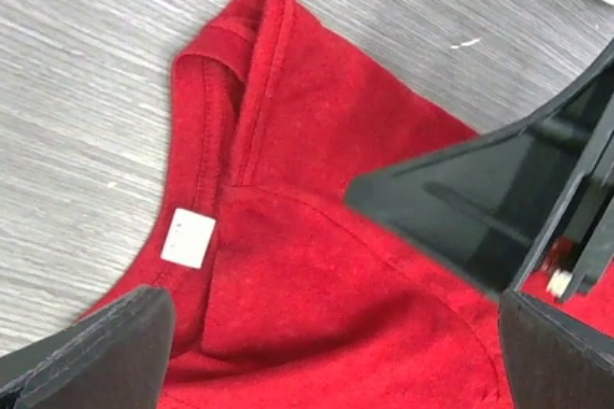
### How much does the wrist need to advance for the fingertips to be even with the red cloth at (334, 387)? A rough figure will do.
Estimated 0.05 meters.

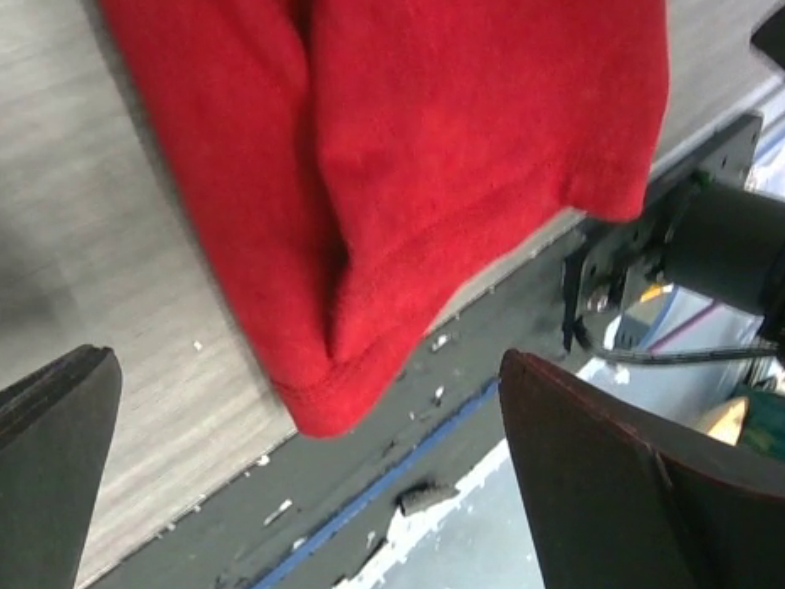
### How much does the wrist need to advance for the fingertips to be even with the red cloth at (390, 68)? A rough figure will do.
Estimated 0.07 meters.

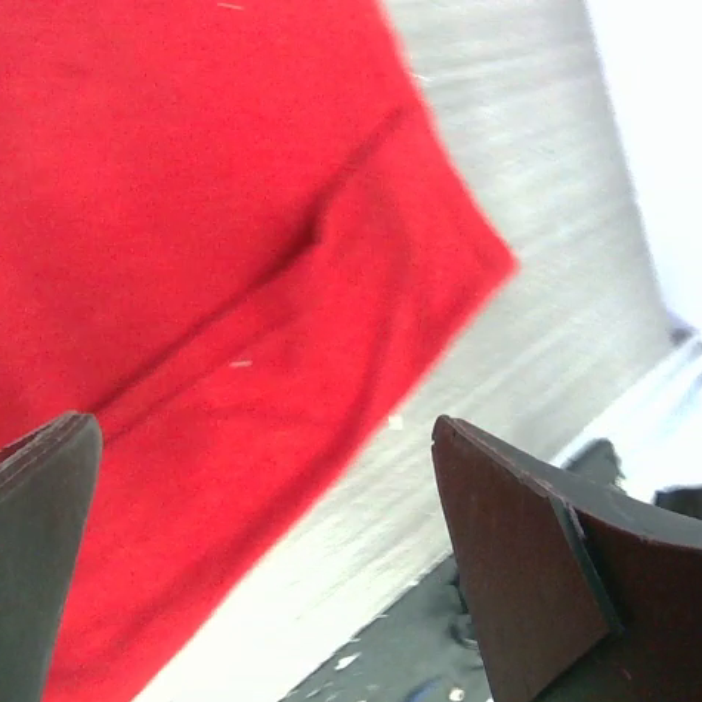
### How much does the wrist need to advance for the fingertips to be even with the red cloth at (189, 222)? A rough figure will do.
Estimated 0.15 meters.

